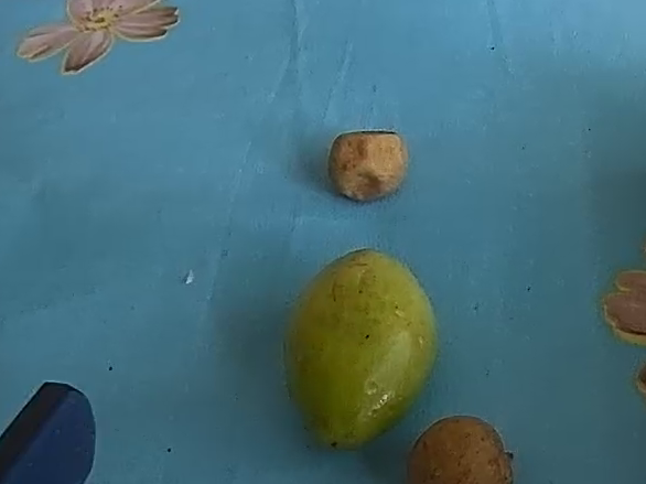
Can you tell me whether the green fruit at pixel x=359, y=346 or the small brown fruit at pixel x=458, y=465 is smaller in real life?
The small brown fruit.
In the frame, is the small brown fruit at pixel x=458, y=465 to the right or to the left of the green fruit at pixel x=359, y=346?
Right.
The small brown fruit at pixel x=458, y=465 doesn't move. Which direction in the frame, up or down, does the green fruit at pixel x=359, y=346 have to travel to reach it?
Down.
